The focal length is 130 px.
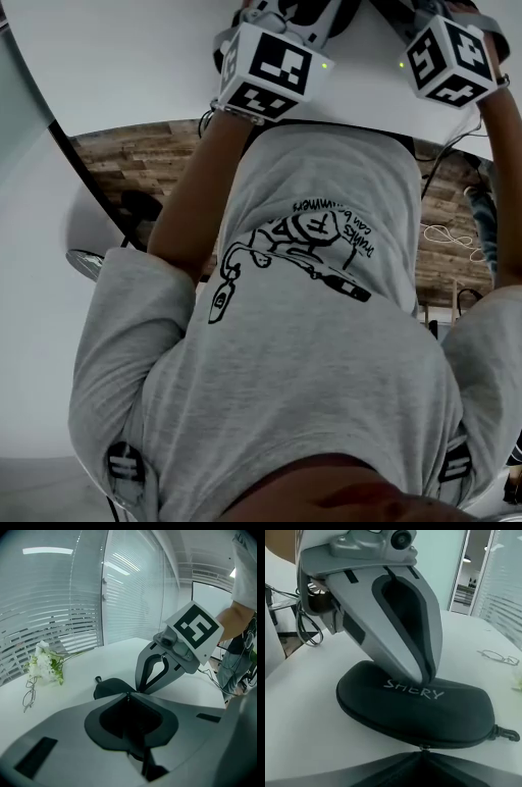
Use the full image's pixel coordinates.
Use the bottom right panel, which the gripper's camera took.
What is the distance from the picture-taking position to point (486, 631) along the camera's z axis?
16.99 inches

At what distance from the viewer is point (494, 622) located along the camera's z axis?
54.5 centimetres

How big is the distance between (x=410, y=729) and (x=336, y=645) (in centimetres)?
23.6

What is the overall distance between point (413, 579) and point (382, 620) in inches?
2.45

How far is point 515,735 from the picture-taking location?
10.0cm

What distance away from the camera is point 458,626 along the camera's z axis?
0.43 meters

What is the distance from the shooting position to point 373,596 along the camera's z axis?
0.286 ft

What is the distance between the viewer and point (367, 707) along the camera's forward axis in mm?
94

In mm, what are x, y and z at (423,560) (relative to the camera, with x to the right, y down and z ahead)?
(305, -1183, 1481)

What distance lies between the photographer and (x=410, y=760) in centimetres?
7.6

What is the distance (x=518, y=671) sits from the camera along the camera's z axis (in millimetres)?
178

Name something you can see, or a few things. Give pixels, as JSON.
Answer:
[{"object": "glasses case", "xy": [411, 715]}, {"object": "white desk", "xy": [289, 719]}]

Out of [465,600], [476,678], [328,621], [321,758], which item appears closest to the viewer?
[321,758]

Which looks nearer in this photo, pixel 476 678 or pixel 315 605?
pixel 315 605

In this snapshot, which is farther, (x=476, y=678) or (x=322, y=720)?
(x=476, y=678)

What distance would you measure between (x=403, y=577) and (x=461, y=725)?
0.12 m

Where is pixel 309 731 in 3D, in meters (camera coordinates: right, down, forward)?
(-0.090, 0.070, 0.120)

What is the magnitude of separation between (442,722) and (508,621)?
602 mm
